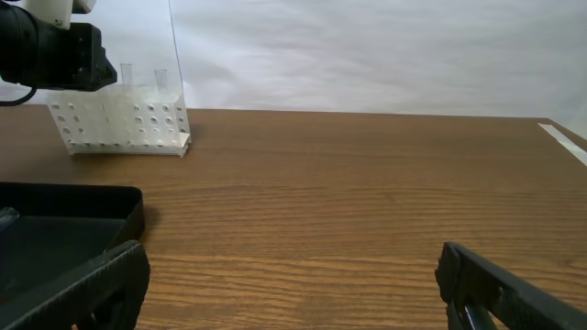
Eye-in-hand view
Q: Is the black tray at pixel [78, 219] within a radius of 0.4 m around the gripper fingertips? (yes/no)
A: yes
